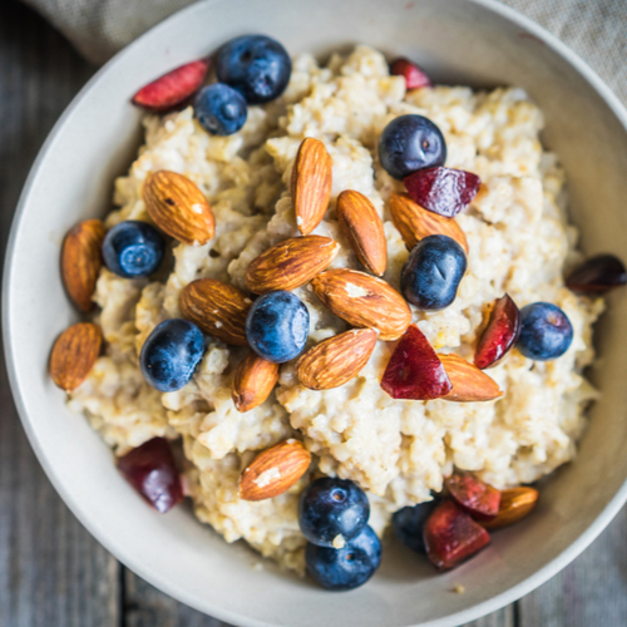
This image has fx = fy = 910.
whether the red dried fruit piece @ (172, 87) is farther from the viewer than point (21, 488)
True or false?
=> False.
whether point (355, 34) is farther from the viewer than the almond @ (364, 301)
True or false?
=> True.
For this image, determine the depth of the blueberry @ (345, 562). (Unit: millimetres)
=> 208 millimetres.
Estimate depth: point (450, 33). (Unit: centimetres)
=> 22.4 centimetres.
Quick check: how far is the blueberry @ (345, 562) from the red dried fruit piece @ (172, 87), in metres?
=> 0.119 metres.
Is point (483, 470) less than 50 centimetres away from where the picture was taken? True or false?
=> True.
